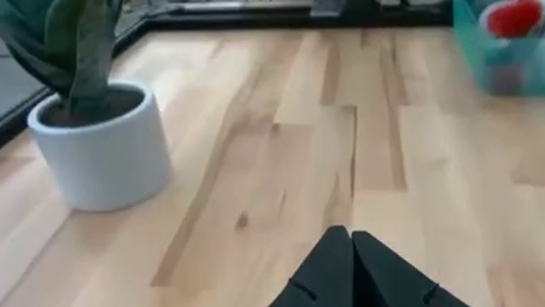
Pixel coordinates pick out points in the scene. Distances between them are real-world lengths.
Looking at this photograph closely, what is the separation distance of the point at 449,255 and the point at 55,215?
0.953 feet

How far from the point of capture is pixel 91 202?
1.173ft

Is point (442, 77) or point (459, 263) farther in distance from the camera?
point (442, 77)

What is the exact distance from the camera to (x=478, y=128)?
379mm

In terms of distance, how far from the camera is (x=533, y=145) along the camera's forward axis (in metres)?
0.349

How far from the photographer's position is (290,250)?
0.293 m

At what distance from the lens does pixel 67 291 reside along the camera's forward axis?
291 millimetres

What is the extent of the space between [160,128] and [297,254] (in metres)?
0.168

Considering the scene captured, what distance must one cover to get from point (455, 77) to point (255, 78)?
220 mm

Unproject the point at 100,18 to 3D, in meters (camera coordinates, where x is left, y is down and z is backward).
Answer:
(0.123, -0.097, -0.335)

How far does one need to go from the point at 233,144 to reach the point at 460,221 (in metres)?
0.205

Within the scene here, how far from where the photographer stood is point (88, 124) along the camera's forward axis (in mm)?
375

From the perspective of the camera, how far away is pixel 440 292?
2.74 inches

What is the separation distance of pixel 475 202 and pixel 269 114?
8.45 inches

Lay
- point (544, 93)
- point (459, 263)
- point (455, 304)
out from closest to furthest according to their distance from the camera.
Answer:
point (455, 304), point (459, 263), point (544, 93)

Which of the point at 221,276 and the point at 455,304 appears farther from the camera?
the point at 221,276

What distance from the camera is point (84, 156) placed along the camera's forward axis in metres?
0.344

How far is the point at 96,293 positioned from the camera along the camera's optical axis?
0.286 metres

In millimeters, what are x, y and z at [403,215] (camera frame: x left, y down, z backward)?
(-93, 44, -305)

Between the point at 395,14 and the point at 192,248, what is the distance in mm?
503

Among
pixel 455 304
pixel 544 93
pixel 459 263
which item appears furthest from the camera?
pixel 544 93

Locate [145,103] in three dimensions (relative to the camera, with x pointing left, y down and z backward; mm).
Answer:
(99, -39, -365)
